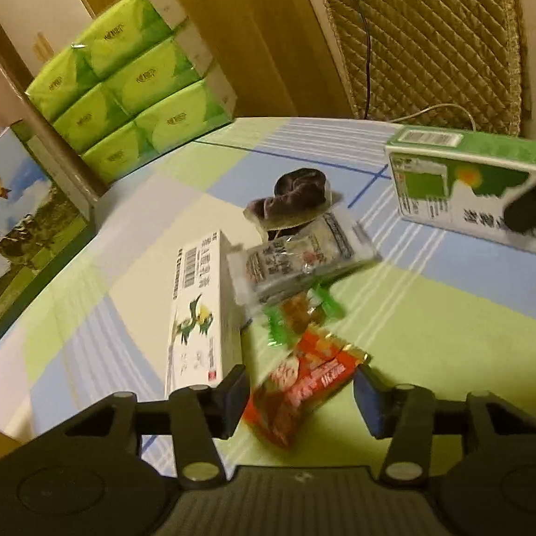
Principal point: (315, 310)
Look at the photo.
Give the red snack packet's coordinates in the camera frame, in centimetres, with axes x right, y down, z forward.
(0.9, 3.7, 16.7)
